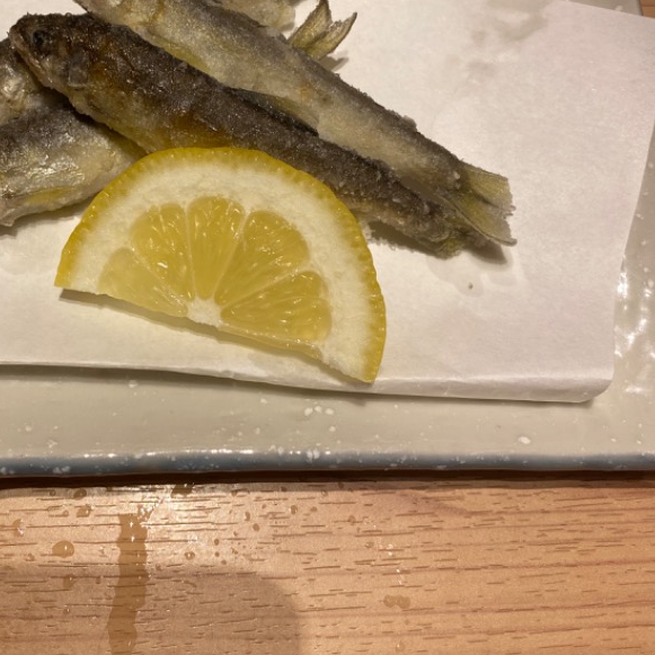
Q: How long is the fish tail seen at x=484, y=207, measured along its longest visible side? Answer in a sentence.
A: Measured along its longest side, the fish tail seen at x=484, y=207 is about 1.7 centimetres.
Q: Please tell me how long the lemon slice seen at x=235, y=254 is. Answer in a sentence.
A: The estimate for the length of the lemon slice seen at x=235, y=254 is 5.6 centimetres.
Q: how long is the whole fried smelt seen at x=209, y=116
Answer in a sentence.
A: Physically, the whole fried smelt seen at x=209, y=116 is about 9.3 centimetres in length.
